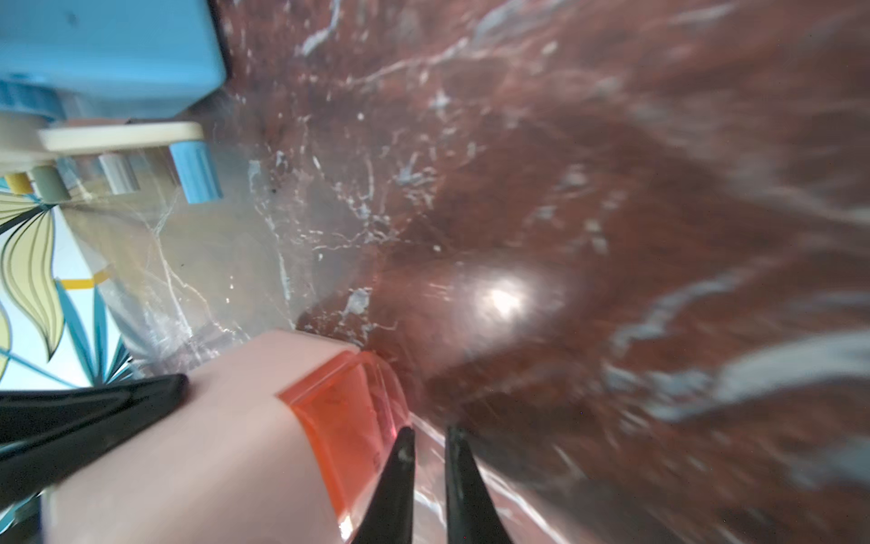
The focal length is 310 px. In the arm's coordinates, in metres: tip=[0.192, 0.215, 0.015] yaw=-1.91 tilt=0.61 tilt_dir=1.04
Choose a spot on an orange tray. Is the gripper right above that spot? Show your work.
Orange tray: at (349, 423)
Spot straight below the gripper: (443, 424)
Error right in the picture ≈ -0.022 m
Error up in the picture ≈ 0.005 m
Picture right, in the arm's axes = (cos(yaw), sin(yaw)) = (cos(-1.91), sin(-1.91)) = (-0.333, -0.943)
Picture up, in the arm's axes = (-sin(yaw), cos(yaw)) = (0.943, -0.333)
Move = error right * picture right + error up * picture up = -0.022 * (-0.333, -0.943) + 0.005 * (0.943, -0.333) = (0.012, 0.019) m
Target = tip + move = (0.192, 0.215) + (0.012, 0.019) = (0.204, 0.234) m
Length of the move = sqrt(0.012^2 + 0.019^2) = 0.022 m
Lined up (within 0.02 m)? 0.022 >= 0.02, so no
